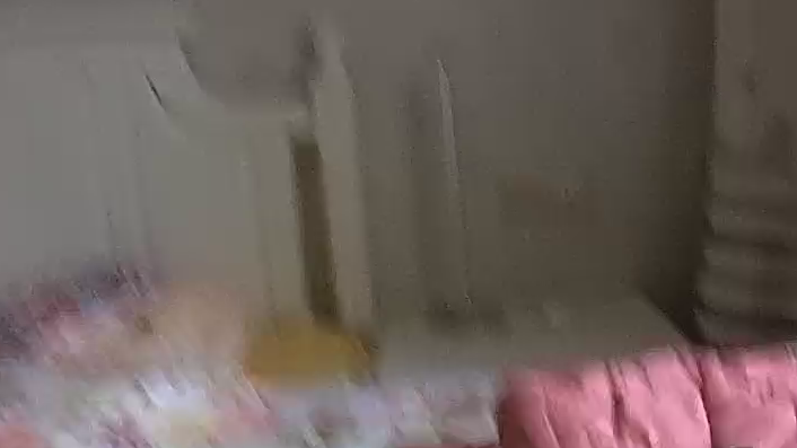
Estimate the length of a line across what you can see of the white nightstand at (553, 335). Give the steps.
Actual size ~ 53.6 cm
Edges: (377, 352), (672, 324)
Apparent size = sqrt((672 - 377)**2 + (352 - 324)**2) = 296 px
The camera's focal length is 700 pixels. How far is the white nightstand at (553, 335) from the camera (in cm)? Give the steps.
Distance from the camera = focal length * actual size / apparent size = 700 * 53.6 / 296 = 126.8 cm
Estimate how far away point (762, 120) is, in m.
0.995
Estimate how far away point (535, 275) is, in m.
1.364
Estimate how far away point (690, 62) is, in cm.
125.7
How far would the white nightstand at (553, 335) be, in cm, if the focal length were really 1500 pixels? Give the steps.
Distance from the camera = focal length * actual size / apparent size = 1500 * 53.6 / 296 = 271.6 cm
